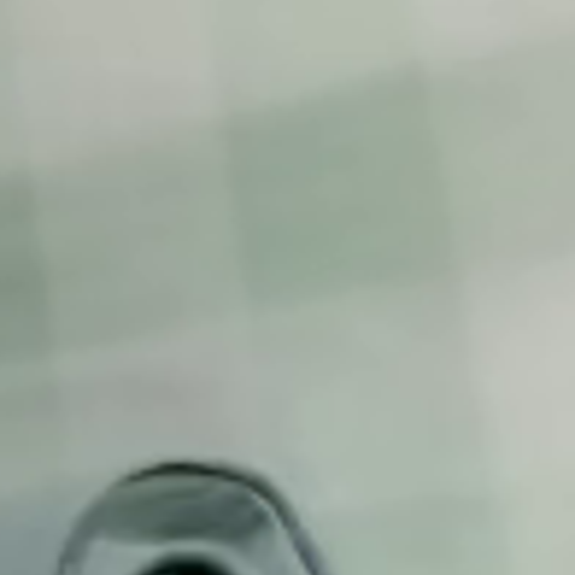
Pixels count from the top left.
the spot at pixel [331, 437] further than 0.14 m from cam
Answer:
Yes
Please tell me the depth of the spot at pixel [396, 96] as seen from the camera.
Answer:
Approx. 0.260 m
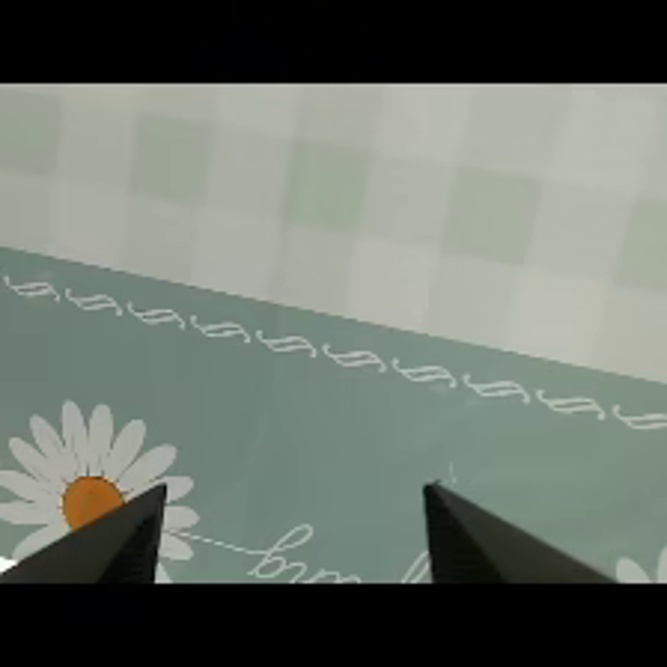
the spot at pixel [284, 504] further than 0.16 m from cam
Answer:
Yes
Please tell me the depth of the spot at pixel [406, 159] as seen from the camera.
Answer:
Approx. 0.314 m
